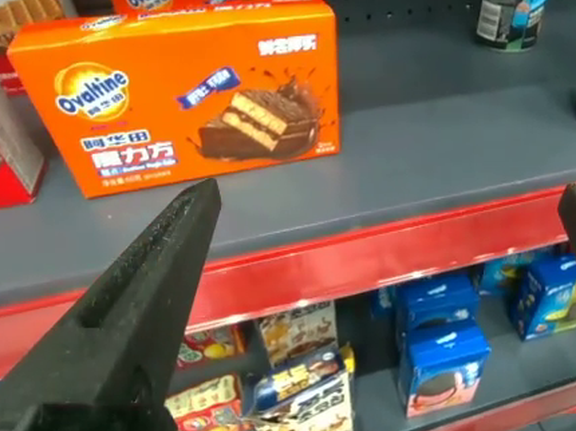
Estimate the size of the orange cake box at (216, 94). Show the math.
Physical size: about 16.9 cm
Edges: (39, 112), (337, 82)
Size in the image = sqrt((337 - 39)^2 + (112 - 82)^2) = 300 px
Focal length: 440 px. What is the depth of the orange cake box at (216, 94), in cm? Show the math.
Distance from the camera = focal length * physical size / size in the image = 440 * 16.9 / 300 = 24.8 cm
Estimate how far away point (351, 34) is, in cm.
48.7
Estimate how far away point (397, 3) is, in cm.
48.5
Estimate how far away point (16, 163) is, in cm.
27.0
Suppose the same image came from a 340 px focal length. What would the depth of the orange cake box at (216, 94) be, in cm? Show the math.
Distance from the camera = focal length * physical size / size in the image = 340 * 16.9 / 300 = 19.2 cm
